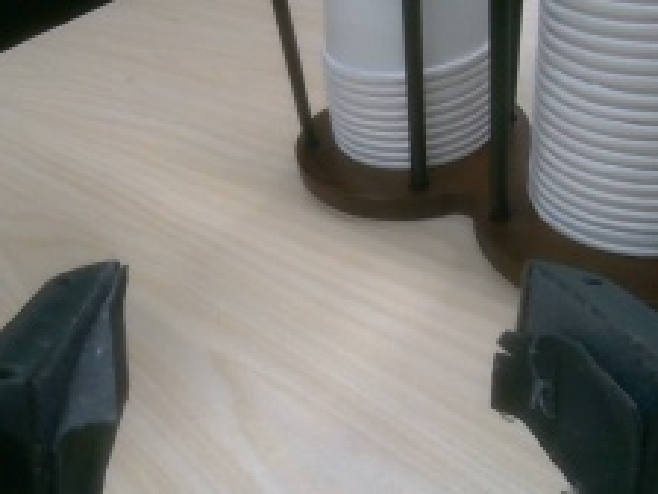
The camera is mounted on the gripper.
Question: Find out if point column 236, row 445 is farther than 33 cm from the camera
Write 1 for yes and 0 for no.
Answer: 0

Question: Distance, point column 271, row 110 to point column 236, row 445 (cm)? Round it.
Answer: 23 cm

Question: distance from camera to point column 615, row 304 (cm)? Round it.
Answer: 9 cm

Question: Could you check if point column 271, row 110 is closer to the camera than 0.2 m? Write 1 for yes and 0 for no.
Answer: 0

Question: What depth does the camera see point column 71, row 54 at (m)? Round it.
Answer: 0.50 m

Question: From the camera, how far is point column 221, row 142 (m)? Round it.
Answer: 0.35 m

